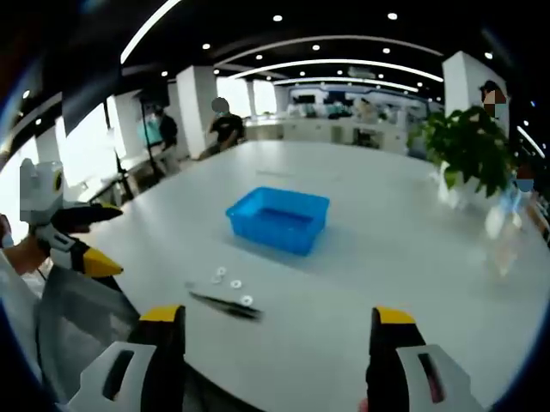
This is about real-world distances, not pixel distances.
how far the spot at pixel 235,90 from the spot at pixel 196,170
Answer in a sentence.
Between the spot at pixel 235,90 and the spot at pixel 196,170, the distance is 463.2 cm.

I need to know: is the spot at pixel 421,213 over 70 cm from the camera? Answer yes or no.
No.

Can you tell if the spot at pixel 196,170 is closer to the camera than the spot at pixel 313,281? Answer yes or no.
No.

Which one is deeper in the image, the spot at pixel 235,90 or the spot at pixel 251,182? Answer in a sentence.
As for the spot at pixel 251,182 and the spot at pixel 235,90, the farther away is the spot at pixel 235,90.

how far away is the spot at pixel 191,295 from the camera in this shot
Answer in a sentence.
From the viewpoint of this photo, the spot at pixel 191,295 is 24.0 cm away.

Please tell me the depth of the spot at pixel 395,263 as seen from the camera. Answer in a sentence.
The spot at pixel 395,263 is at a depth of 25.7 cm.

